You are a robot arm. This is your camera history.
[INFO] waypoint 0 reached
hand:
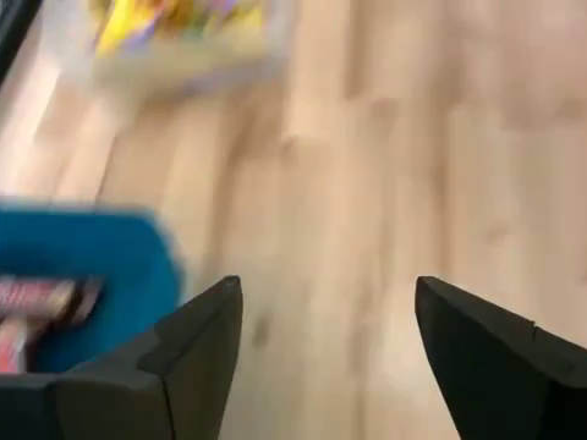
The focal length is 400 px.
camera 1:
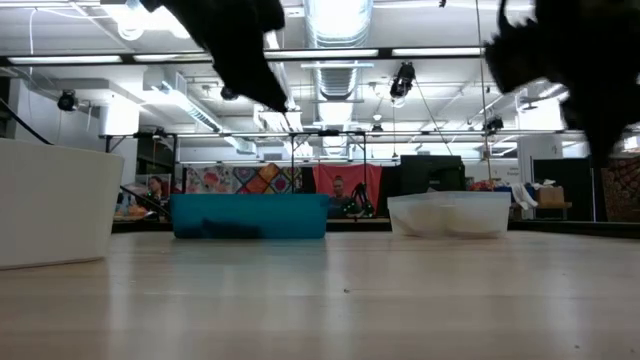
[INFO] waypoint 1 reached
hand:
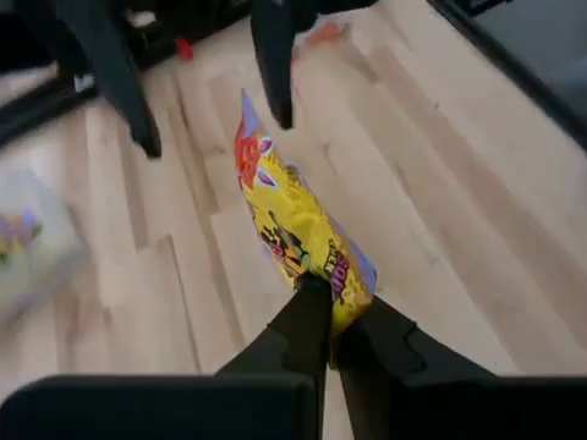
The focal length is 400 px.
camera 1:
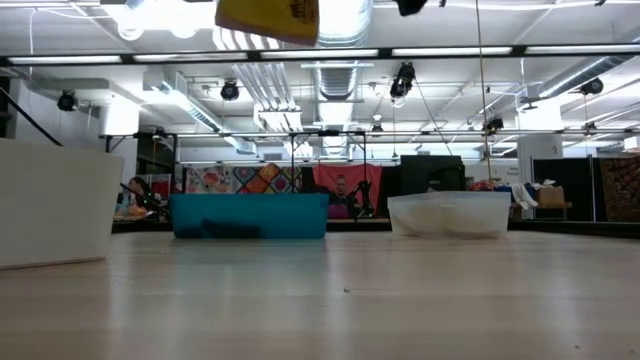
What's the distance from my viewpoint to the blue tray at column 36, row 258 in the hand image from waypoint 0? 296 mm
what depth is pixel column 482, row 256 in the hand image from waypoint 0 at 276 mm
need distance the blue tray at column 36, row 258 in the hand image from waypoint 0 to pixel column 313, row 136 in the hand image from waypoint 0 233 mm
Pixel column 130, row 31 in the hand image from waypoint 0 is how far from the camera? 313 mm
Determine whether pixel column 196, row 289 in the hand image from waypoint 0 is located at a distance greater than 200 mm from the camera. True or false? true
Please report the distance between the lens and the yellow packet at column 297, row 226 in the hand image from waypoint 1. 99 mm
